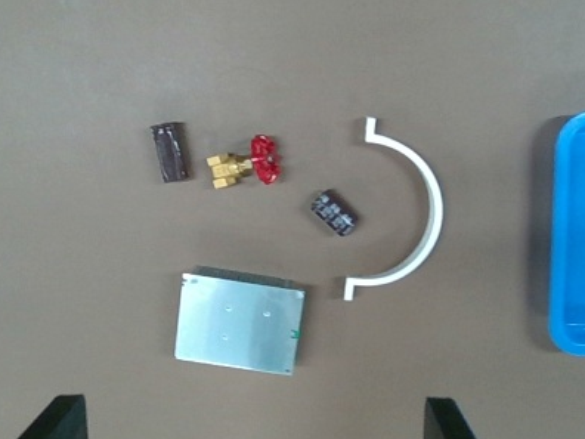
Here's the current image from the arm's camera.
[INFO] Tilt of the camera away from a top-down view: 10 degrees
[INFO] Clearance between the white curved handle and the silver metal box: 4 cm
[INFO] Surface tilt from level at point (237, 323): 0 degrees
